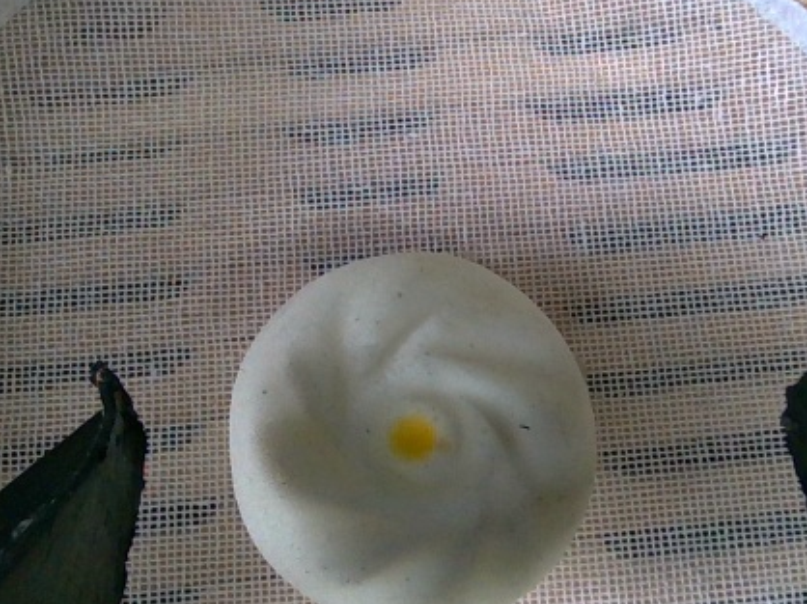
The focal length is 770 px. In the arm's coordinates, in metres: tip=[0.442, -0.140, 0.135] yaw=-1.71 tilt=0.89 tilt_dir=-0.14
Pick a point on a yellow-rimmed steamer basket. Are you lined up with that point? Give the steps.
Yellow-rimmed steamer basket: at (273, 33)
Where the gripper would land if it went straight down: (452, 415)
Gap right in the image ~ -0.031 m
Gap up in the image ~ 0.075 m
Image right, in the arm's axes = (cos(yaw), sin(yaw)) = (cos(-1.71), sin(-1.71)) = (-0.139, -0.990)
Image up, in the arm's axes = (-sin(yaw), cos(yaw)) = (0.990, -0.139)
Move = gap right * image right + gap up * image up = -0.031 * (-0.139, -0.990) + 0.075 * (0.990, -0.139) = (0.079, 0.020) m
New position = tip + move = (0.442, -0.140) + (0.079, 0.020) = (0.521, -0.120) m
Distance to move = sqrt(0.079**2 + 0.020**2) = 0.081 m
Lined up (within 0.02 m)? 0.081 >= 0.02, so no
